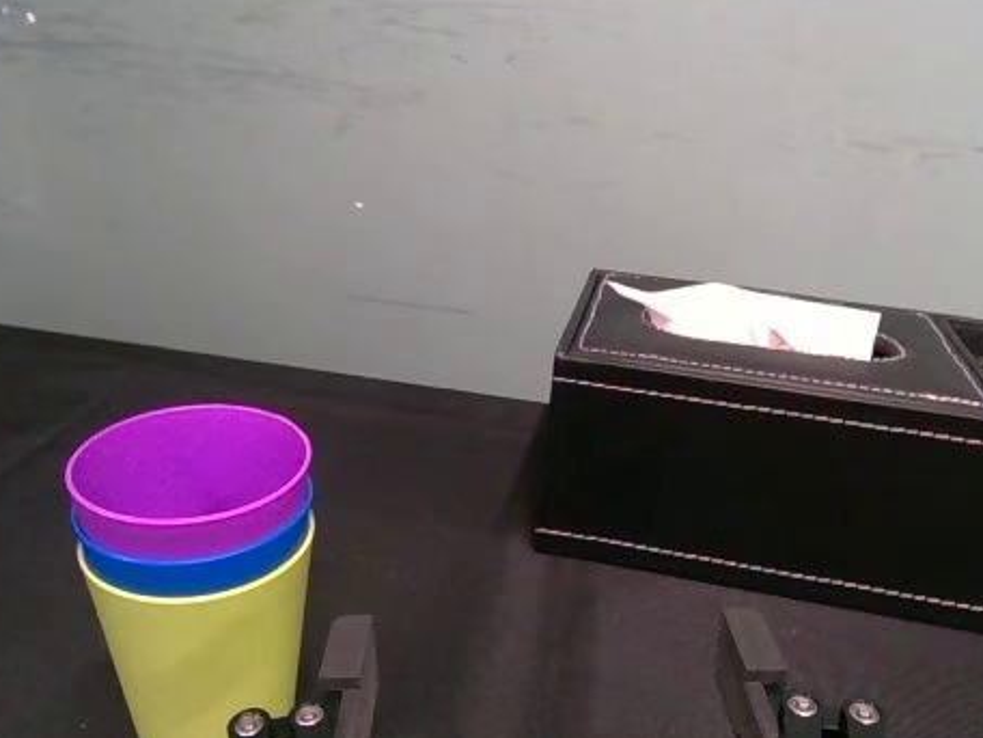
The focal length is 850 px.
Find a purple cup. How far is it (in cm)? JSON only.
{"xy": [195, 482], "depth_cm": 26.0}
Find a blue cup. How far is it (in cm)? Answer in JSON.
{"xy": [171, 579], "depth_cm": 20.9}
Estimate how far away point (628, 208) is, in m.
0.72
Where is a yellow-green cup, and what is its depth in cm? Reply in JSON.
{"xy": [205, 657], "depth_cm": 22.2}
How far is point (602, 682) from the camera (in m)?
0.31
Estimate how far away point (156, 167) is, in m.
0.80
